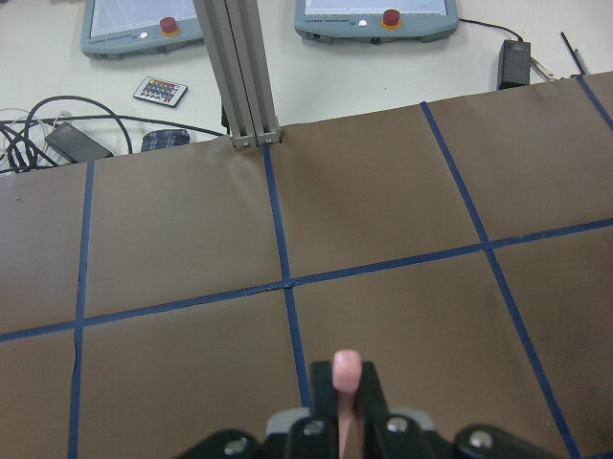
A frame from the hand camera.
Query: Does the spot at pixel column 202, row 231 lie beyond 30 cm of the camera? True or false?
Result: True
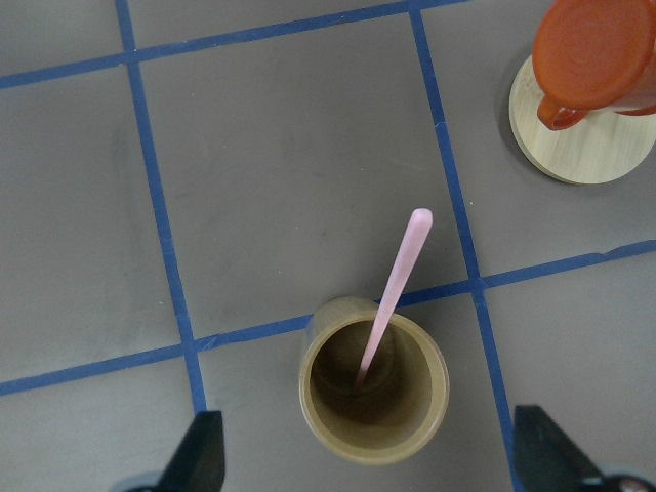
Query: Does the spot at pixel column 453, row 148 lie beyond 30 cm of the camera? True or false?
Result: True
